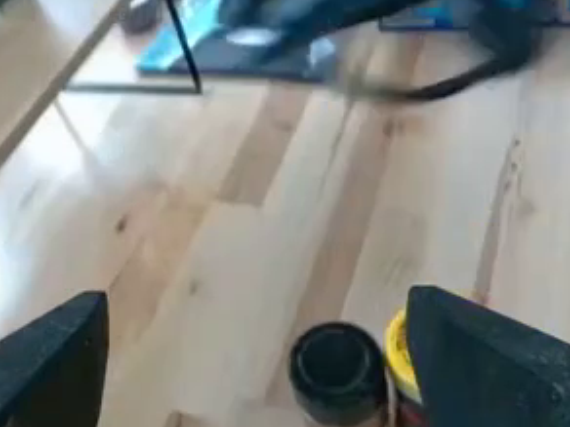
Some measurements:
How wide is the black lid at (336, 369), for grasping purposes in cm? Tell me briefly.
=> About 4.2 cm.
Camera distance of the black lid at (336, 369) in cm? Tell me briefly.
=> 29.1 cm, roughly.
